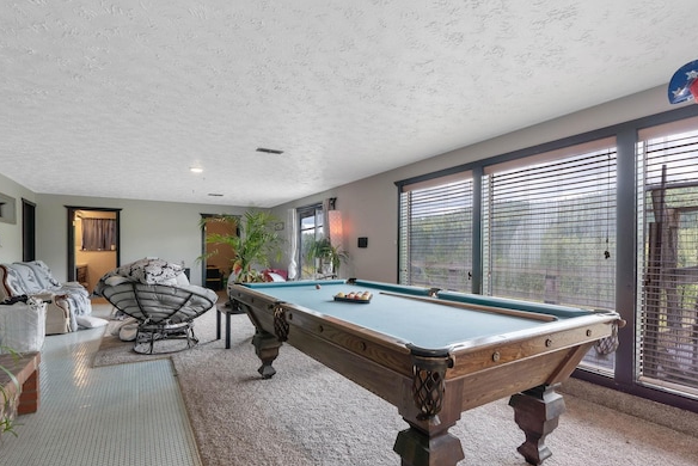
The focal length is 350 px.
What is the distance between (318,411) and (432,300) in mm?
1088

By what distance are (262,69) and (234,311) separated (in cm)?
258

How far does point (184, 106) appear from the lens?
272cm

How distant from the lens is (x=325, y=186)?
6.27 m

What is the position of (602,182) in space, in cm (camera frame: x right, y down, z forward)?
(195, -39, 272)

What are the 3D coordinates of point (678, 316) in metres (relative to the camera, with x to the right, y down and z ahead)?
(2.13, 0.54, 2.29)

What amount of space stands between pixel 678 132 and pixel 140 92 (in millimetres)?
3606

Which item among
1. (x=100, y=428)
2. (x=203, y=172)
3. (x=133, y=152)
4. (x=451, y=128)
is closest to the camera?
(x=100, y=428)

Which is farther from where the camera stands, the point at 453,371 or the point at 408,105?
the point at 408,105

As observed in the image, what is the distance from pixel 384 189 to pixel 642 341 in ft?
10.9

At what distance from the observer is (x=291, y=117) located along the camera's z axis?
2.96 metres

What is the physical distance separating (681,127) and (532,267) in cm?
140

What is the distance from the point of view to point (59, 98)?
2548mm

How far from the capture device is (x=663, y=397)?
2315 millimetres

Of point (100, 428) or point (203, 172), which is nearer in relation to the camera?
point (100, 428)

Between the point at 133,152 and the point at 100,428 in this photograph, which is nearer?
the point at 100,428

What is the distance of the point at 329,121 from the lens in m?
3.05

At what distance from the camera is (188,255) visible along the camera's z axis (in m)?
8.63

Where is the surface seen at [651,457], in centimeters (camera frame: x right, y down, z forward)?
(165, 122, 193)

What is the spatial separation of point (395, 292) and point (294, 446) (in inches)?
53.5

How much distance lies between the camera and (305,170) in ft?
16.1

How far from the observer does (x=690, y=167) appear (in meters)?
2.29

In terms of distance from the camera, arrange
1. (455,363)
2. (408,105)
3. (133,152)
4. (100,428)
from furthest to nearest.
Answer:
(133,152), (408,105), (100,428), (455,363)
